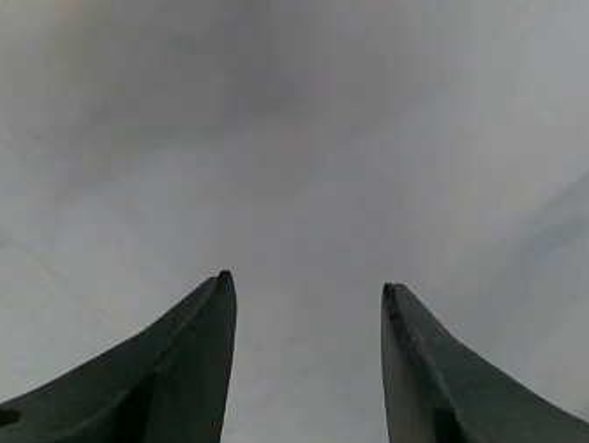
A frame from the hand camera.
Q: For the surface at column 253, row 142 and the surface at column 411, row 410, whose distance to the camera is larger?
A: The surface at column 253, row 142
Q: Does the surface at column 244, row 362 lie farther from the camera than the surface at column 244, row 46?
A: Yes
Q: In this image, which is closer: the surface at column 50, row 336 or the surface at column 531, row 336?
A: The surface at column 50, row 336
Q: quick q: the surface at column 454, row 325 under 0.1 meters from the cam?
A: No
